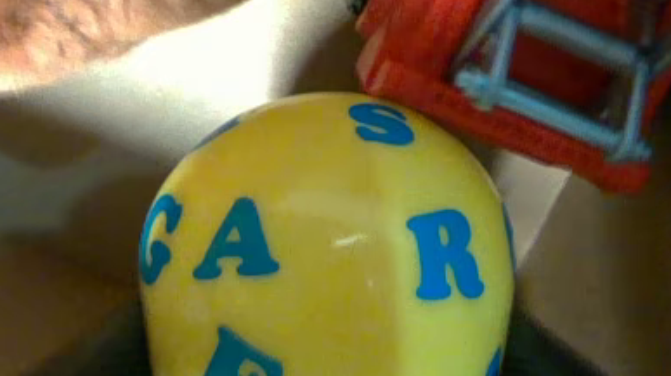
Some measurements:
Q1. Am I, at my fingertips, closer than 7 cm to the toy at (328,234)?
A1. yes

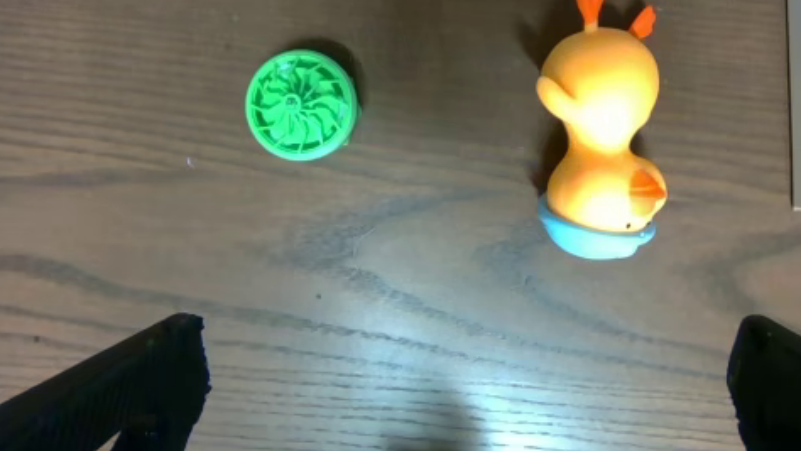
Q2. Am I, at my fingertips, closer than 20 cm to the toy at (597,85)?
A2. yes

